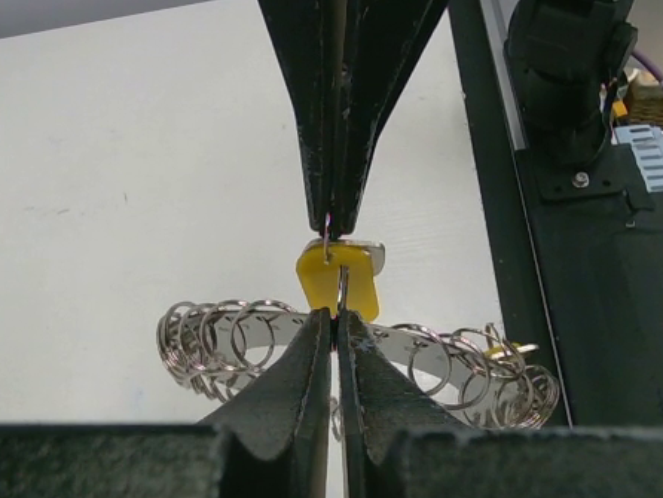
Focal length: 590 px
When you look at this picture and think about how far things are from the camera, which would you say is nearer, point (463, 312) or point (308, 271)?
point (308, 271)
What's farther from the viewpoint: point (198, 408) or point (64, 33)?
point (64, 33)
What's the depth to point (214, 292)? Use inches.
20.4
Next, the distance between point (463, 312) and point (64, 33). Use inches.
24.4
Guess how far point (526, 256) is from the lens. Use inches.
19.1
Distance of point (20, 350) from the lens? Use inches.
20.7
